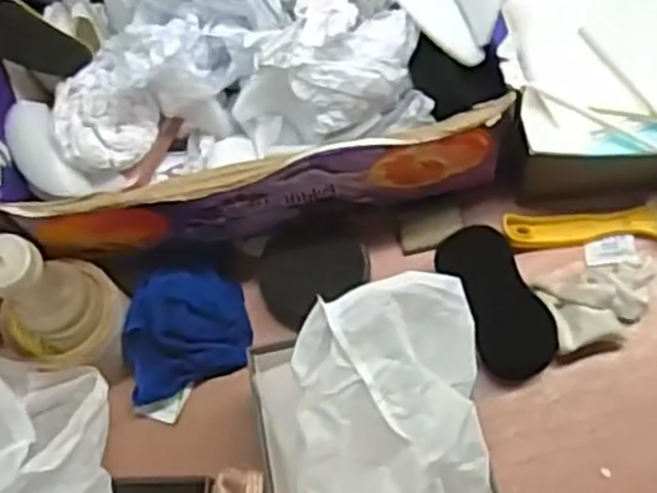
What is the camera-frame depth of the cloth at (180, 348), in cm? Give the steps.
Opposite edges: (154, 271), (154, 408)
Real size across the view ≈ 11.2 cm
Apparent size = 408 - 271 = 137 px
Focal length ≈ 830 px
Depth = focal length * real size / apparent size = 830 * 11.2 / 137 = 67.9 cm
